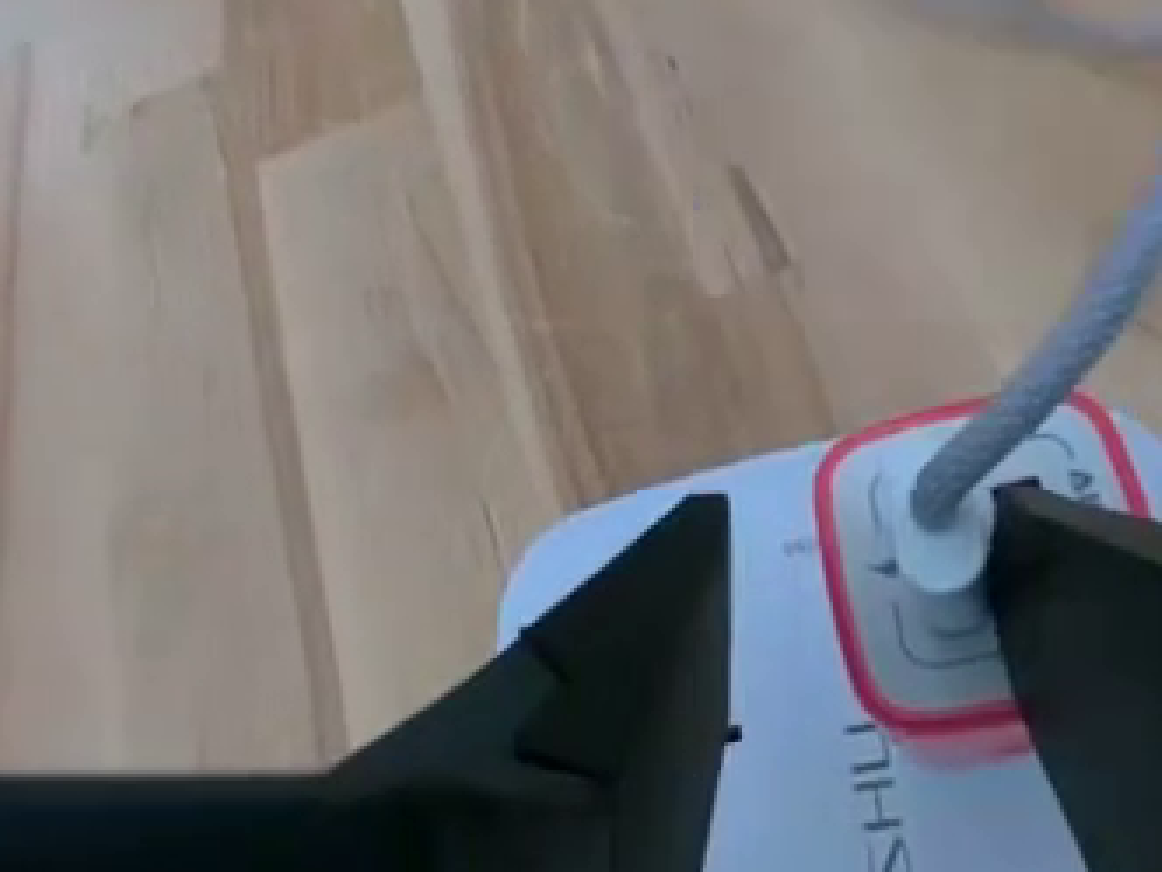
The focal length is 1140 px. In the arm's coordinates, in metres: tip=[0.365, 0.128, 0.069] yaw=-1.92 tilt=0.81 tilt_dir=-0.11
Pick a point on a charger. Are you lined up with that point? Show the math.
Charger: at (862, 625)
Where the gripper would land, going straight down: (878, 571)
Offset right in the picture: about -0.001 m
Offset up in the picture: about -0.005 m
Picture right, in the arm's axes = (cos(yaw), sin(yaw)) = (cos(-1.92), sin(-1.92)) = (-0.342, -0.940)
Picture up, in the arm's axes = (-sin(yaw), cos(yaw)) = (0.940, -0.342)
Move = offset right * picture right + offset up * picture up = -0.001 * (-0.342, -0.940) + (-0.005) * (0.940, -0.342) = (-0.004, 0.003) m
New position = tip + move = (0.365, 0.128) + (-0.004, 0.003) = (0.361, 0.131) m
Length of the move = sqrt((-0.004)^2 + 0.003^2) = 0.005 m
Lined up (within 0.02 m)? 0.005 < 0.02, so yes
